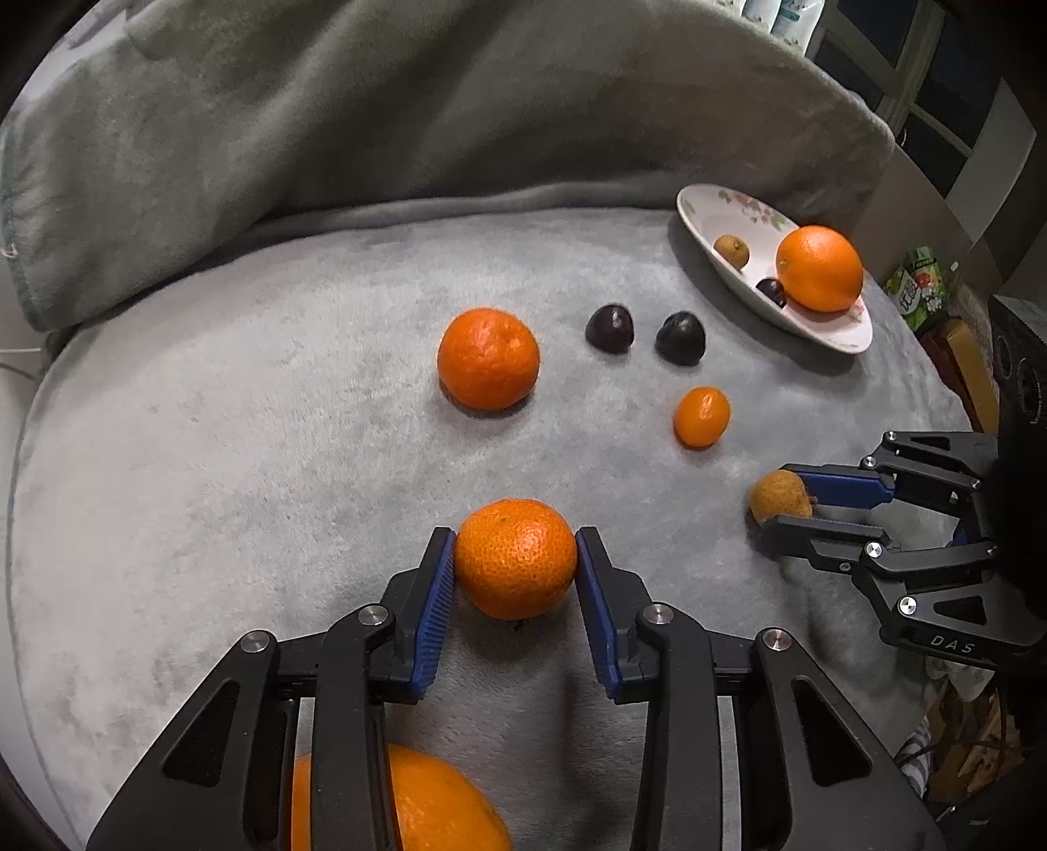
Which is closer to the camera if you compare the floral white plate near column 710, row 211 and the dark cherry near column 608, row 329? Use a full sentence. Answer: Between the dark cherry near column 608, row 329 and the floral white plate near column 710, row 211, the nearer to the camera turns out to be the dark cherry.
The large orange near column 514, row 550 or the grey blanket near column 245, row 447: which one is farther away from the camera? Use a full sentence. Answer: Between the large orange near column 514, row 550 and the grey blanket near column 245, row 447, the more distant from the lens is the grey blanket.
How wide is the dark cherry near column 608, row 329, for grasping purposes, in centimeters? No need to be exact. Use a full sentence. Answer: The real-world width of the dark cherry near column 608, row 329 is close to 2 centimeters.
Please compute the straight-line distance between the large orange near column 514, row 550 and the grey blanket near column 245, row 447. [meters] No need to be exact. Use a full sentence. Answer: A straight line from the large orange near column 514, row 550 to the grey blanket near column 245, row 447 would be 0.12 meters long.
